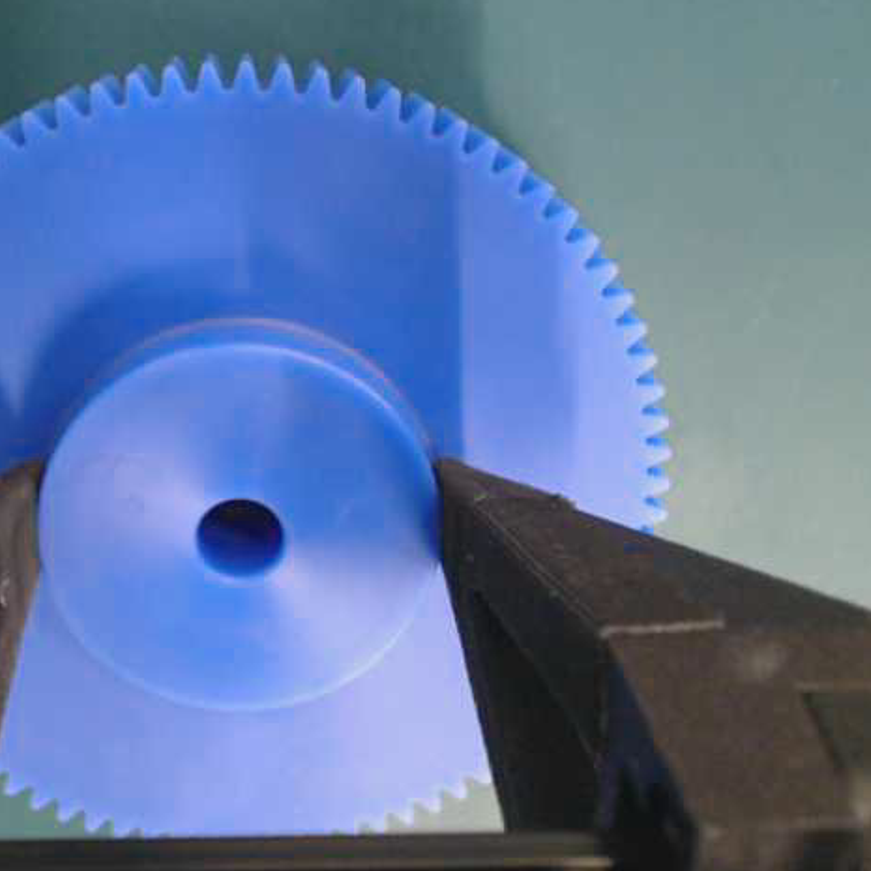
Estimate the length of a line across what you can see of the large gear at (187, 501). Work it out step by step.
True span ≈ 12.0 cm
Edge pixels: (7, 773), (446, 111)
Apparent span = √((446 - 7)² + (773 - 111)²) = 794 px
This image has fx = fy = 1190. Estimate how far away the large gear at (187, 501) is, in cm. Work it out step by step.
Distance from the camera = focal length × true span / apparent span = 1190 × 12.0 / 794 = 18.0 cm
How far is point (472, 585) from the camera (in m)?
0.146
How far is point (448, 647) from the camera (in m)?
0.182
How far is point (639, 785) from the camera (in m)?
0.093
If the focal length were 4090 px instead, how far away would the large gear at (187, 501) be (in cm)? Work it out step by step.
Distance from the camera = focal length × true span / apparent span = 4090 × 12.0 / 794 = 61.8 cm
